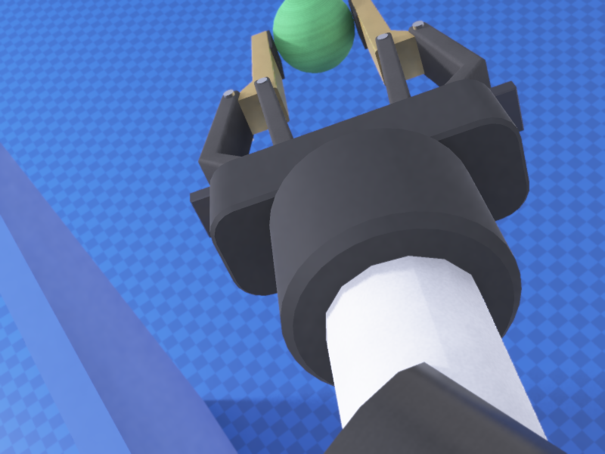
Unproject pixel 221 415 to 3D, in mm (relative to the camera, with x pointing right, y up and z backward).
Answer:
(-150, -350, -1383)

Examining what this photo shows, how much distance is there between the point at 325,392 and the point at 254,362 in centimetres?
15.5

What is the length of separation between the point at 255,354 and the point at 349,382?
129.5cm

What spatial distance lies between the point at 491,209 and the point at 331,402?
1.165 meters

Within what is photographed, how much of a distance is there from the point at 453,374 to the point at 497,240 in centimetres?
4.7

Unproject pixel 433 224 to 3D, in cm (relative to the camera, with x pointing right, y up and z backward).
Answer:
(3.2, 0.1, -18.0)

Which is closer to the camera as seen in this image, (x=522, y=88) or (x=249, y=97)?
(x=249, y=97)

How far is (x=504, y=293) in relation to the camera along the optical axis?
0.639ft

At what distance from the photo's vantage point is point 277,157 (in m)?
0.242

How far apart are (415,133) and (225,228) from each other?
65 millimetres

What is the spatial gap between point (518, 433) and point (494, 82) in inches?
66.21

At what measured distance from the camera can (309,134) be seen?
0.246 meters

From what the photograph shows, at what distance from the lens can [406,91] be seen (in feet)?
0.863

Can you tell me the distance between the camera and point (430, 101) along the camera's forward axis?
0.237 meters

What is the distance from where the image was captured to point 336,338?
18.2cm

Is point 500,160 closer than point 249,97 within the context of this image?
Yes

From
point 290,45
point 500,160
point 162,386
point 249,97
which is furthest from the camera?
point 162,386

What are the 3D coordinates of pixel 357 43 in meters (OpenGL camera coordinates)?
(0.140, 0.467, -1.889)

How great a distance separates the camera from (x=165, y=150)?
5.915 feet

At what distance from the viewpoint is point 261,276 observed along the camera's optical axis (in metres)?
0.245

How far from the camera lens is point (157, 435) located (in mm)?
470

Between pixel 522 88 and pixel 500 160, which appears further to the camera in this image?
pixel 522 88

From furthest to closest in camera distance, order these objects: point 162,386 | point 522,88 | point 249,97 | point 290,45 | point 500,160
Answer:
1. point 522,88
2. point 162,386
3. point 290,45
4. point 249,97
5. point 500,160
